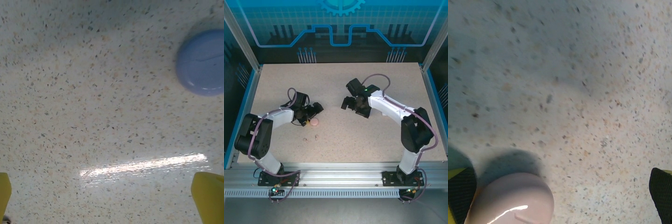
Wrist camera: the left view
**Question:** Determine the axial distance between the fingertips and the round purple case at column 211, row 62. [centimetres]
**Answer:** ~6.6 centimeters

**Question:** The round purple case at column 211, row 62, relative to the gripper: left side or right side?
**Answer:** right

